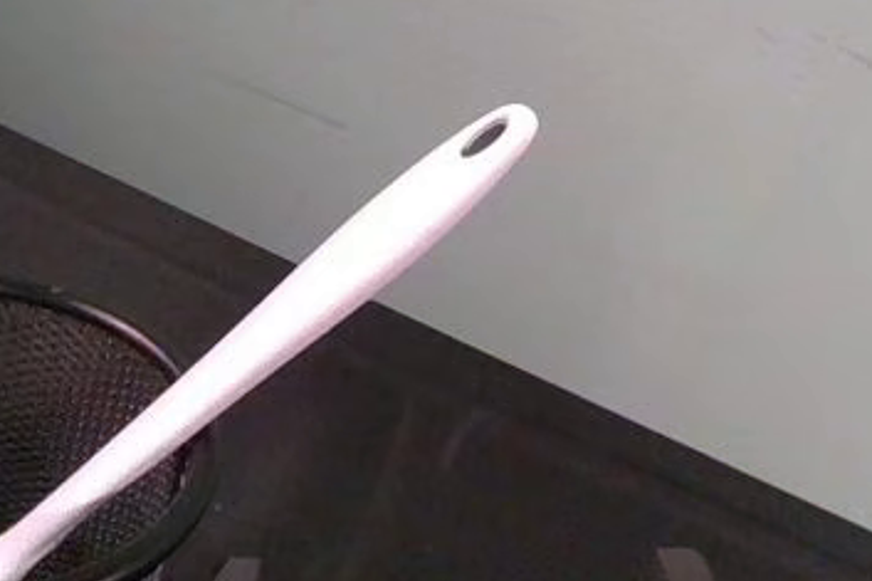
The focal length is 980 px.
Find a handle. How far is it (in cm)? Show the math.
Position in the image: (411, 213)
Edges: (12, 556), (532, 111)
Apparent size = √((532 - 12)² + (556 - 111)²) = 684 px
Physical size ≈ 13.3 cm
Distance = focal length × physical size / apparent size = 980 × 13.3 / 684 = 19.1 cm
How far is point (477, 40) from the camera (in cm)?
69.9
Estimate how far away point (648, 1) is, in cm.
65.4
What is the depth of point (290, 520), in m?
0.32
